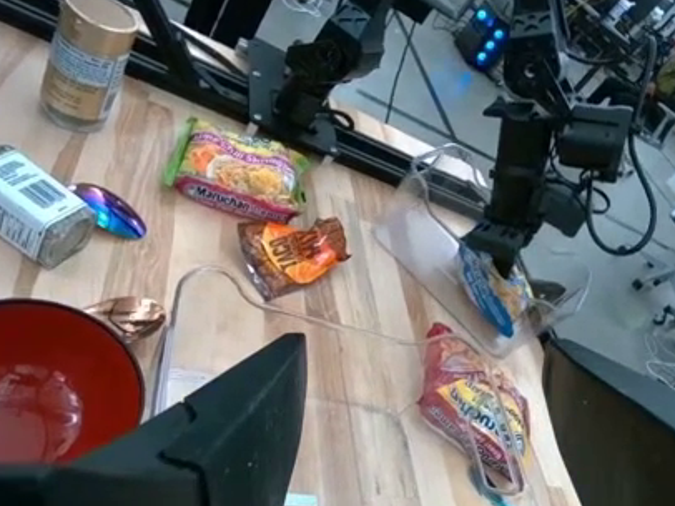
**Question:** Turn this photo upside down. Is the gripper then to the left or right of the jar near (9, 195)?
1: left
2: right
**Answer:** 1

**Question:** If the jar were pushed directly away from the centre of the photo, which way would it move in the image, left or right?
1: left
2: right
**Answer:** 1

